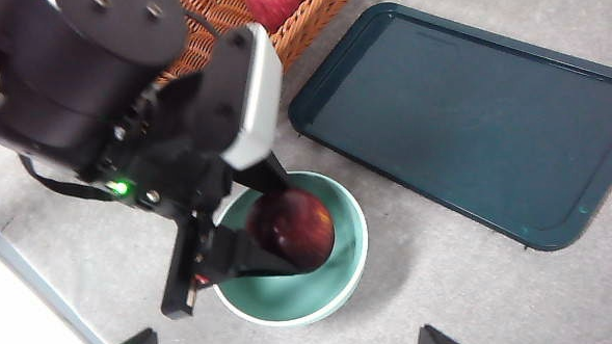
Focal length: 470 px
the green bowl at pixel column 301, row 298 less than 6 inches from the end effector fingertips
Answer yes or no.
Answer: no
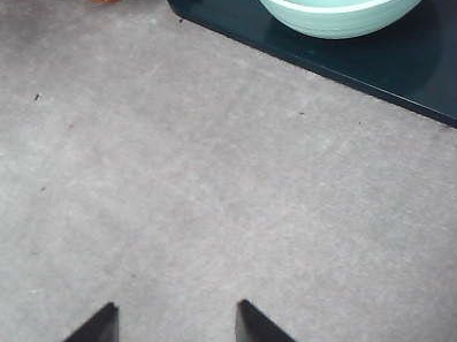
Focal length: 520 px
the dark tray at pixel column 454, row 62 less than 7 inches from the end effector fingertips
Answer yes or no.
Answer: no
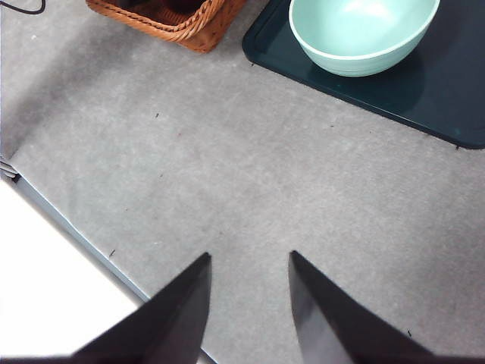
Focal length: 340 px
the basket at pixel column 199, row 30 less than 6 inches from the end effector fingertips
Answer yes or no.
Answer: no
